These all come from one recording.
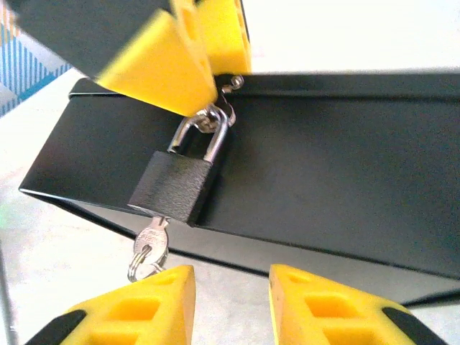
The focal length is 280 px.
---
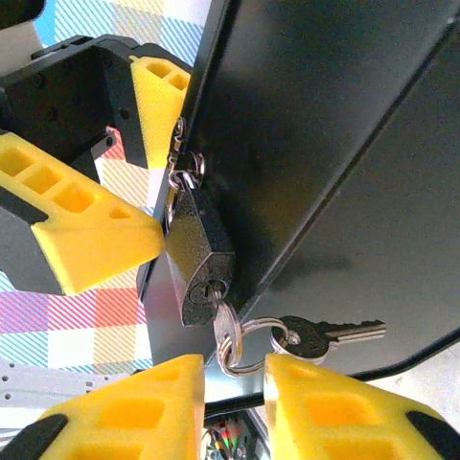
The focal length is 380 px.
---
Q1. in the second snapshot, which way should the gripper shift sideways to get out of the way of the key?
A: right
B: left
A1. B

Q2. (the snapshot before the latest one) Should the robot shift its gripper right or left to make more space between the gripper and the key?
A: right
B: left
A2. A

